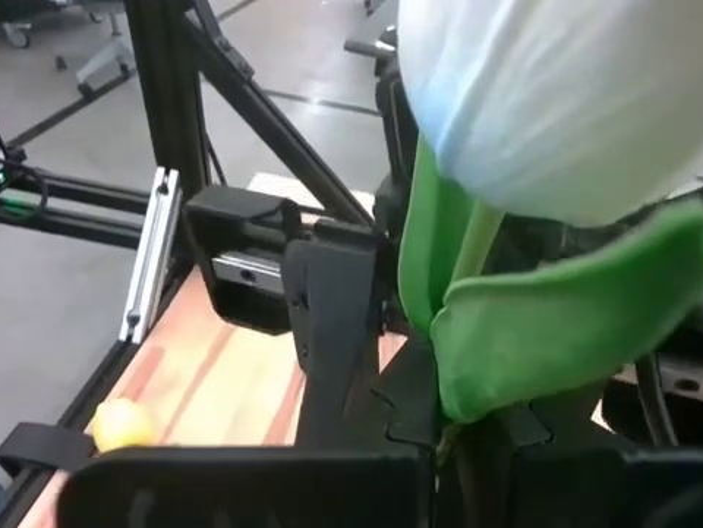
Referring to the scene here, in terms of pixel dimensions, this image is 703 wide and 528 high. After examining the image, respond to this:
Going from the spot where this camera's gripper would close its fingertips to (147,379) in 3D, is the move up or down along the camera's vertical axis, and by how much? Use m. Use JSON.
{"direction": "down", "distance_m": 0.073}

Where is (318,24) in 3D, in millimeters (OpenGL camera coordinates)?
(-241, 1817, -3639)

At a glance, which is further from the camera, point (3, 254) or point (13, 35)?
point (13, 35)

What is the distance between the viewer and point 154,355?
41.3cm

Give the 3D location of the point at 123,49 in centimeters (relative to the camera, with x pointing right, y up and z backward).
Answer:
(-123.5, 117.2, -270.5)

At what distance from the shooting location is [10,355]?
1.344 meters

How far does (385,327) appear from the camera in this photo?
155 mm

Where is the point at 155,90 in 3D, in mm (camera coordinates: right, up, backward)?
(-149, 133, -379)

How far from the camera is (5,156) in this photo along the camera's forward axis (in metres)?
0.527

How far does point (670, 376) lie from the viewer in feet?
0.425

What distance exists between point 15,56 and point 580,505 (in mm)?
3434

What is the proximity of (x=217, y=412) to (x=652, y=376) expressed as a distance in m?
0.323

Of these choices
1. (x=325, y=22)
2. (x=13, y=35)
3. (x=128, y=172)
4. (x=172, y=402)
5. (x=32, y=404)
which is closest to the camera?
(x=172, y=402)

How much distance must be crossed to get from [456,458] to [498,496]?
0.070 ft

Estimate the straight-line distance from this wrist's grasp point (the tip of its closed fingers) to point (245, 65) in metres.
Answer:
0.320

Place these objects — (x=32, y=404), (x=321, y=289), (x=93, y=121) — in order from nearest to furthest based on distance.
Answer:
(x=321, y=289)
(x=32, y=404)
(x=93, y=121)

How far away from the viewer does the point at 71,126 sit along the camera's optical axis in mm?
2245

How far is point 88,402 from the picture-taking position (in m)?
0.376

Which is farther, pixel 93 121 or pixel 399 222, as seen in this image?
pixel 93 121

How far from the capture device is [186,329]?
43.5cm

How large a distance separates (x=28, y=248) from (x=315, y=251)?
1.835 meters

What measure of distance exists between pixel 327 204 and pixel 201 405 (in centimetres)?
19.3

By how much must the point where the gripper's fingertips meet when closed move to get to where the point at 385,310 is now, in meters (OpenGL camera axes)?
(-0.009, 0.005, -0.041)

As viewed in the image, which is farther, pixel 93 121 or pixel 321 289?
pixel 93 121

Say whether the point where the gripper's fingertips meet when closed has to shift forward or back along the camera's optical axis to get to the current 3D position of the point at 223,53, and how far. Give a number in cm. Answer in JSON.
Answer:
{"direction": "forward", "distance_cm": 24.7}

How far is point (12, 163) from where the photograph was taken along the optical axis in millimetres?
532

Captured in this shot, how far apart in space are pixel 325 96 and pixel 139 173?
1164mm
